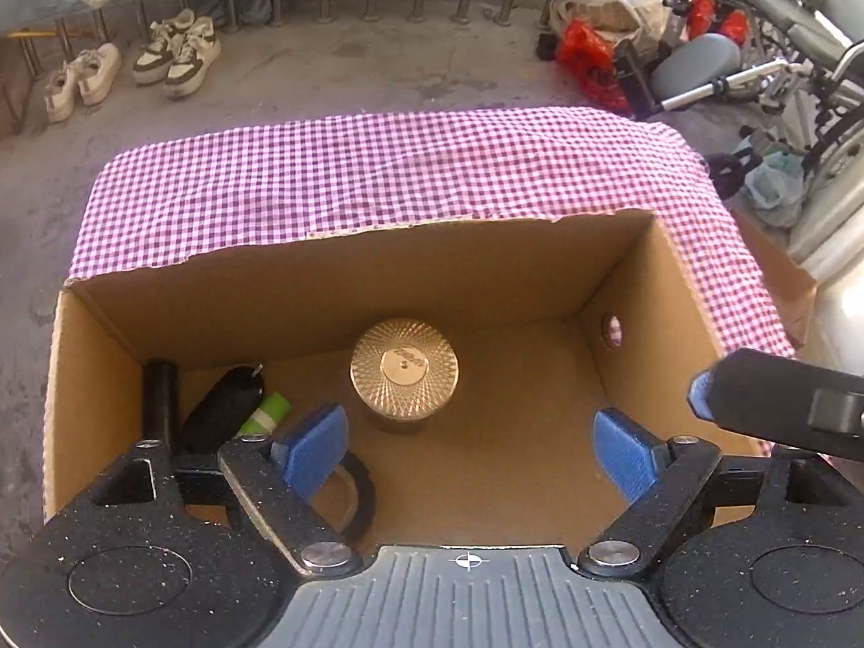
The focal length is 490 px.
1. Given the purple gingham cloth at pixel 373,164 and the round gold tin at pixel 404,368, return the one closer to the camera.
round gold tin
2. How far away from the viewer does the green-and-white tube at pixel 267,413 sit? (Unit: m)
0.248
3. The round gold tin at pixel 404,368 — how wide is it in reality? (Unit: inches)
2.2
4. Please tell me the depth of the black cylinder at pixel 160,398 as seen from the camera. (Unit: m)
0.234
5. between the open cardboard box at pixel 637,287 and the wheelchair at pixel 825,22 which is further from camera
wheelchair
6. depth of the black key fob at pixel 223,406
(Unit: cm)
24.4
